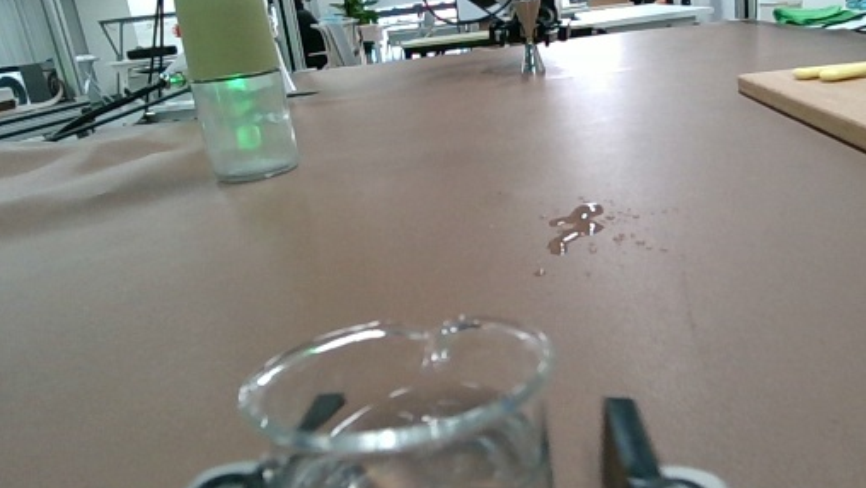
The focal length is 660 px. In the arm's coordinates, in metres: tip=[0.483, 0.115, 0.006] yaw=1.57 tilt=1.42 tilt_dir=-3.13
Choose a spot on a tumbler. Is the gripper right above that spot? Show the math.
Tumbler: at (403, 446)
Where the gripper would land: (476, 423)
Error right in the picture ≈ -0.015 m
Error up in the picture ≈ -0.015 m
Picture right, in the arm's axes = (cos(yaw), sin(yaw)) = (cos(1.57), sin(1.57)) = (0.001, 1.000)
Picture up, in the arm's axes = (-sin(yaw), cos(yaw)) = (-1.000, 0.001)
Move = error right × picture right + error up × picture up = -0.015 × (0.001, 1.000) + (-0.015) × (-1.000, 0.001) = (0.015, -0.015) m
Goal = tip + move = (0.483, 0.115) + (0.015, -0.015) = (0.498, 0.100) m
Distance to move = √(0.015² + (-0.015)²) = 0.021 m
Lined up (within 0.02 m)? 0.021 ≥ 0.02, so no
